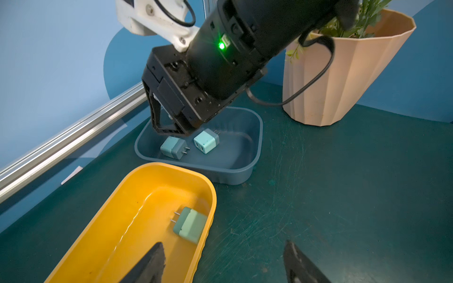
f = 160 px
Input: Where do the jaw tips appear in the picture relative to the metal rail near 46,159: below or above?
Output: below
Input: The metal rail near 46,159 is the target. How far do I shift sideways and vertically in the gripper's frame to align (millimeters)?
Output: left: 317 millimeters, down: 53 millimeters
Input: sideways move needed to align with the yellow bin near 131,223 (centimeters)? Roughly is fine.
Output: left: 15 centimeters
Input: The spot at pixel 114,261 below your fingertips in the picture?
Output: yes
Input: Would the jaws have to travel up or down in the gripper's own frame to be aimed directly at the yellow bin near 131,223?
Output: down
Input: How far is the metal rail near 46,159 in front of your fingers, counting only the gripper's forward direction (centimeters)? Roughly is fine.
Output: 18 centimeters
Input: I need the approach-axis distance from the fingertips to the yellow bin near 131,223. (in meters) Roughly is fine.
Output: 0.12 meters
